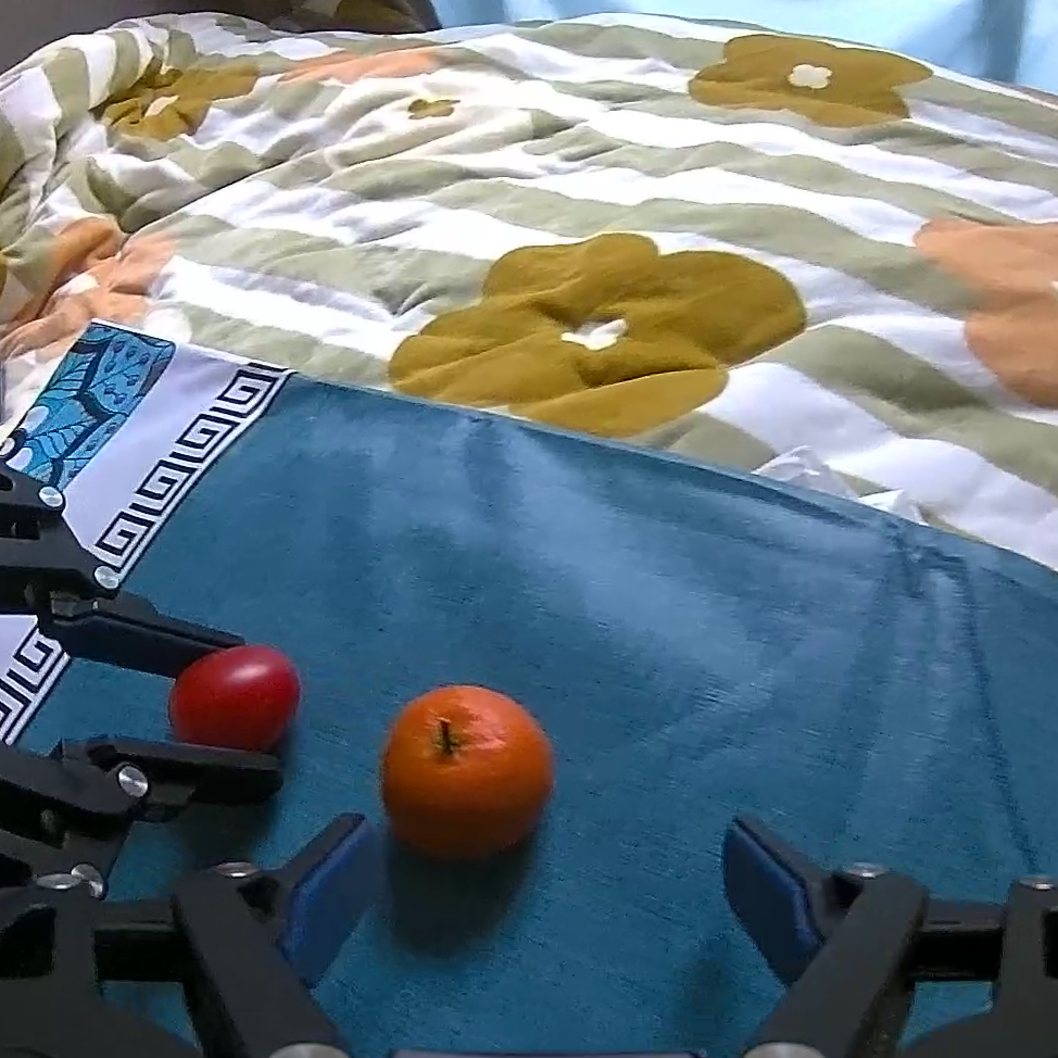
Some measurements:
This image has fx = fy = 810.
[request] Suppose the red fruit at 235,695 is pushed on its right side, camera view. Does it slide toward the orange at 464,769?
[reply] No.
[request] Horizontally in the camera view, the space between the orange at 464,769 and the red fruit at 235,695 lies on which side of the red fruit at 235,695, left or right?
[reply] Right.
